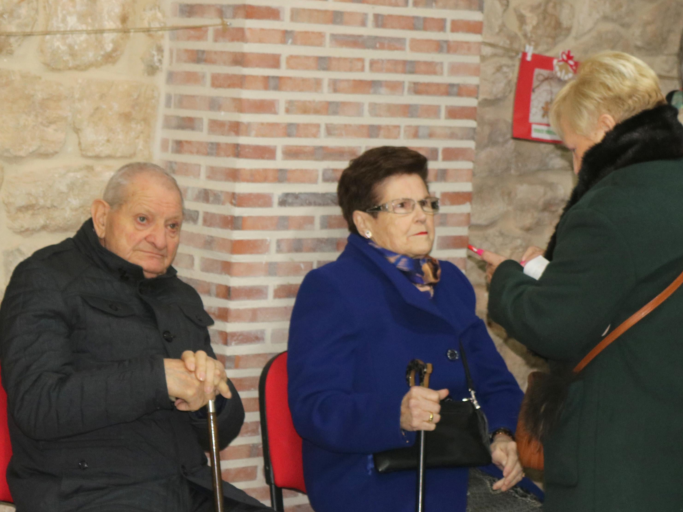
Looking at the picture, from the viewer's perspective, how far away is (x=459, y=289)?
6311 millimetres

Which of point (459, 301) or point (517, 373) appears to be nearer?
point (459, 301)

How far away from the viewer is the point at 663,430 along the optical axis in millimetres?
4591

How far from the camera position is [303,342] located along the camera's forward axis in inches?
219

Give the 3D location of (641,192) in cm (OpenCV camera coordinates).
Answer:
(71, -15, 468)

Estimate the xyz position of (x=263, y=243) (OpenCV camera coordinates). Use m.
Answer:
(-0.25, -0.04, 6.19)

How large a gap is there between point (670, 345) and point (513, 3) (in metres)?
3.36

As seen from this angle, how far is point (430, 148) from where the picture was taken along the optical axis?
6748 millimetres

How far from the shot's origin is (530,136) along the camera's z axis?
7.81 metres

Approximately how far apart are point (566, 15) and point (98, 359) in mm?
3481

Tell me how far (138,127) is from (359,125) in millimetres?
720

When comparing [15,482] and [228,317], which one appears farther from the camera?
[228,317]

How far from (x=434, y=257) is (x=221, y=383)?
69.3 inches

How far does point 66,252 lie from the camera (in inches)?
208

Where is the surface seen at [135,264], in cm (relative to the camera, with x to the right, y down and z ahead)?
(-56, 2, 534)

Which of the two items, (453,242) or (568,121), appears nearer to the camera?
(568,121)

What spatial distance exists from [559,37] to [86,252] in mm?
3154

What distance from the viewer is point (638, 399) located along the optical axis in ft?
15.1

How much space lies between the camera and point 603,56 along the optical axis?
548 centimetres

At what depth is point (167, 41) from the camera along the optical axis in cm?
646

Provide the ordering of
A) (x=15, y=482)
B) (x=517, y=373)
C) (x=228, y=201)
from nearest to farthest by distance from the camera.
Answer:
1. (x=15, y=482)
2. (x=228, y=201)
3. (x=517, y=373)

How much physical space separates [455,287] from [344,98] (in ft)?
2.33

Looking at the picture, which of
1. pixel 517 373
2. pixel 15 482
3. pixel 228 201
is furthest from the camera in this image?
pixel 517 373
